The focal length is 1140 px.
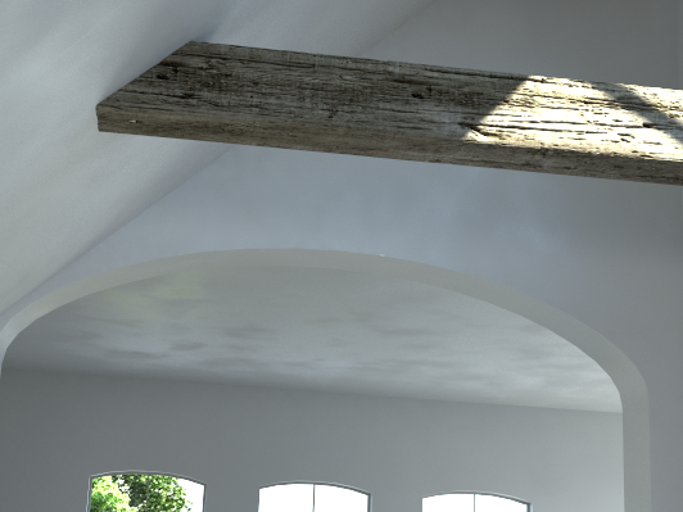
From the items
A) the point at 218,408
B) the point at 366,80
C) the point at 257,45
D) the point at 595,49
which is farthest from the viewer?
the point at 218,408

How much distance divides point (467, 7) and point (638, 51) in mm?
769

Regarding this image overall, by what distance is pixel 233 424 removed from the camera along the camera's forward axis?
943cm

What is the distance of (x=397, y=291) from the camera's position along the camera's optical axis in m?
6.40

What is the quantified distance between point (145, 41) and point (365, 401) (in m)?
6.86

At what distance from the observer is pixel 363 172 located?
467cm

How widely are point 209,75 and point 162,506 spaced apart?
6.57m

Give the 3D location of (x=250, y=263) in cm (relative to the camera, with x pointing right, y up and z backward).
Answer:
(-38, -3, -471)

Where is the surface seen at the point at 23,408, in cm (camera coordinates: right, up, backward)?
(-260, -125, -918)

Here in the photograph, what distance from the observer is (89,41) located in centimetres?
286

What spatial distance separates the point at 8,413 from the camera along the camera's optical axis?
9150 millimetres

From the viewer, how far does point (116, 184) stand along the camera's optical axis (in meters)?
3.94

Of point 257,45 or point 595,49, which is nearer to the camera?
point 257,45

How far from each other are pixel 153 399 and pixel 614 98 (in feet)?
21.5

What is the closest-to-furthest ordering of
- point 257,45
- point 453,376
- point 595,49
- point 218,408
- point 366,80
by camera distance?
point 366,80 < point 257,45 < point 595,49 < point 453,376 < point 218,408

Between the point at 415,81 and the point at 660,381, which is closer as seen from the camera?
the point at 415,81

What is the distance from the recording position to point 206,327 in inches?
294

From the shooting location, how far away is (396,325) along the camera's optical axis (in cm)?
718

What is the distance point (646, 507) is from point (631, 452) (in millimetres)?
271

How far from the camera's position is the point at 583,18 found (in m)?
5.03

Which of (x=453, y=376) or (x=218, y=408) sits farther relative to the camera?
(x=218, y=408)

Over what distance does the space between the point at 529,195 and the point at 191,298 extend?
2626mm

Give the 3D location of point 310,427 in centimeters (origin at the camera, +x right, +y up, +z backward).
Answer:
(-27, -145, -953)
